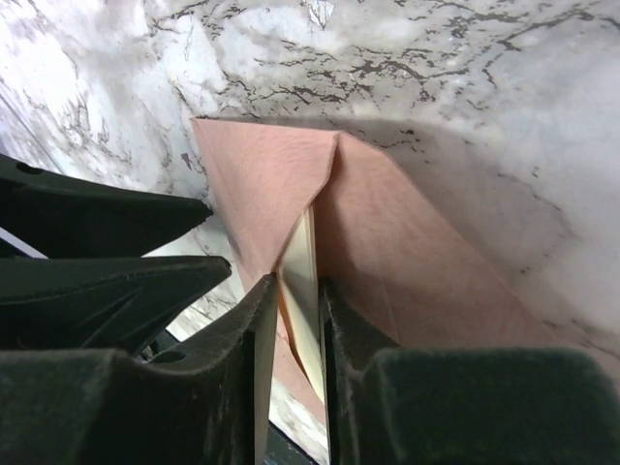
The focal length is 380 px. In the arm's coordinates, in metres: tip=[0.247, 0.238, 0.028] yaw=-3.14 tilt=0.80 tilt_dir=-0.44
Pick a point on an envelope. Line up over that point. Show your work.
Envelope: at (403, 268)
Spot straight below the gripper: (302, 282)
Error right in the image ~ 0.039 m
Error up in the image ~ 0.023 m
Image right, in the arm's axes = (cos(yaw), sin(yaw)) = (cos(-3.14), sin(-3.14)) = (-1.000, -0.002)
Image up, in the arm's axes = (-sin(yaw), cos(yaw)) = (0.002, -1.000)
Move = error right * image right + error up * image up = 0.039 * (-1.000, -0.002) + 0.023 * (0.002, -1.000) = (-0.039, -0.023) m
New position = tip + move = (0.247, 0.238) + (-0.039, -0.023) = (0.208, 0.215) m
Distance to move = sqrt((-0.039)**2 + (-0.023)**2) = 0.045 m
Lined up before the move (within 0.02 m)? 0.045 >= 0.02, so no
